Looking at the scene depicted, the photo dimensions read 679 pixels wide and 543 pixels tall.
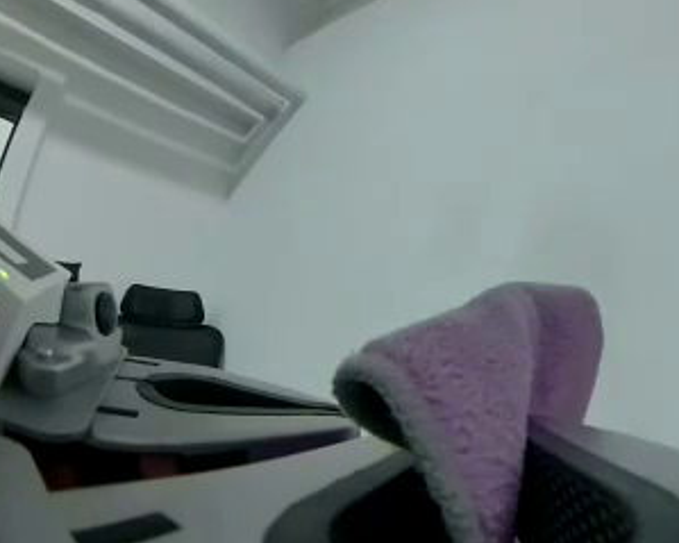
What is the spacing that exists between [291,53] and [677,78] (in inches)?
74.49

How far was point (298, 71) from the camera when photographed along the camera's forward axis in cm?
171.1

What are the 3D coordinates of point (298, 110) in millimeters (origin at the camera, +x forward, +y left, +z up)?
(1592, 224, 734)

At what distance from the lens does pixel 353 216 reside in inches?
46.11

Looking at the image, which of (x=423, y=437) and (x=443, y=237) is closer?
(x=423, y=437)

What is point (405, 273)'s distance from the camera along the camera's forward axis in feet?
3.187

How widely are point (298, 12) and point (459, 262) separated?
6.622 ft

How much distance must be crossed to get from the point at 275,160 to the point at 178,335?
0.861 m

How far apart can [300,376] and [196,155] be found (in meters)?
1.171

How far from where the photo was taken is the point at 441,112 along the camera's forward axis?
0.979 metres

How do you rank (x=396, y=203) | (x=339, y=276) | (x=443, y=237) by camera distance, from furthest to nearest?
(x=339, y=276) → (x=396, y=203) → (x=443, y=237)

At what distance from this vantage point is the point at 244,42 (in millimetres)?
1765

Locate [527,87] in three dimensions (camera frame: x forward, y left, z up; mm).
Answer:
(775, -483, 524)

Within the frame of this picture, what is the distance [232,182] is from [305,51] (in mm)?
778

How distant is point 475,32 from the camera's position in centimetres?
94.3

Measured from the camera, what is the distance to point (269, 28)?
184.6 centimetres

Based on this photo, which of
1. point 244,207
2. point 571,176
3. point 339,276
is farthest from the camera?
point 244,207

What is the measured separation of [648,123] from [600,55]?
0.263 m

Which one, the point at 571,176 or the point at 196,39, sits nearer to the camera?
the point at 571,176

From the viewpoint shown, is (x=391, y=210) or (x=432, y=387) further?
(x=391, y=210)

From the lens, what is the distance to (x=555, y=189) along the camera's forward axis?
684 millimetres

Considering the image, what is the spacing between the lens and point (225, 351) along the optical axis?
163.5cm

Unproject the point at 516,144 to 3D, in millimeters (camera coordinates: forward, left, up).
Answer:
(776, -440, 340)
